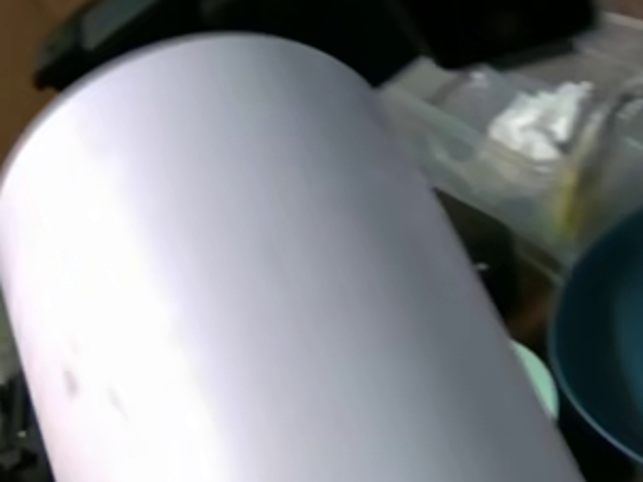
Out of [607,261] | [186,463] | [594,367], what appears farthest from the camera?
[607,261]

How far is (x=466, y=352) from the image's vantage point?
0.081m

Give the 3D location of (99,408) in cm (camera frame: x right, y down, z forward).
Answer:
(-2.6, 2.0, 7.9)

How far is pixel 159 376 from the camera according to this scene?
0.255 ft

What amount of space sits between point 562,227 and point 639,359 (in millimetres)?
104

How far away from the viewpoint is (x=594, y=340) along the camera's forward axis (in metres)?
0.379

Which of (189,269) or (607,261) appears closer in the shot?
(189,269)

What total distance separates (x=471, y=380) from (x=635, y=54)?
1.407 ft

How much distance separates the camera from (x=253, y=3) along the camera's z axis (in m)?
0.161

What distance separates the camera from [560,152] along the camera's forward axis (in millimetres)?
478

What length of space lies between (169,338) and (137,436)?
0.012 metres

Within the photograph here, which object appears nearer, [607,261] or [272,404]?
[272,404]

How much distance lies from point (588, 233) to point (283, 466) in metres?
0.418

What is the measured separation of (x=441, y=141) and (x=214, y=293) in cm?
52.7

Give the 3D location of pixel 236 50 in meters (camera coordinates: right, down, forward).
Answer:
(-0.013, -0.028, 0.101)

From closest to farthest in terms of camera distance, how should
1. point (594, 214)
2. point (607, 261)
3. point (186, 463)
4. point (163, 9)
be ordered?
point (186, 463) < point (163, 9) < point (607, 261) < point (594, 214)

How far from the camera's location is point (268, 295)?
8.2 cm

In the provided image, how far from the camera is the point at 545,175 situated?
483mm

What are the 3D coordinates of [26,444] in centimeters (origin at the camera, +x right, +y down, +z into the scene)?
(-23.3, 16.2, 53.1)

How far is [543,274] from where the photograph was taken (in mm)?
465

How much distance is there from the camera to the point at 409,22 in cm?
16.8

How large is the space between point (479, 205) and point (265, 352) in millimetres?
470

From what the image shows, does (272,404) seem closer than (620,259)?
Yes
